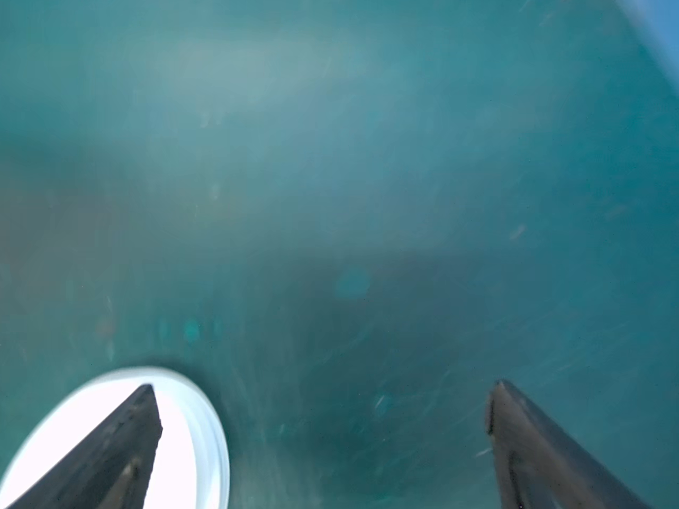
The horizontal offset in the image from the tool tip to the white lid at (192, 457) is 5cm to the left.
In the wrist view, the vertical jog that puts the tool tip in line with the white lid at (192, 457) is 6cm down.
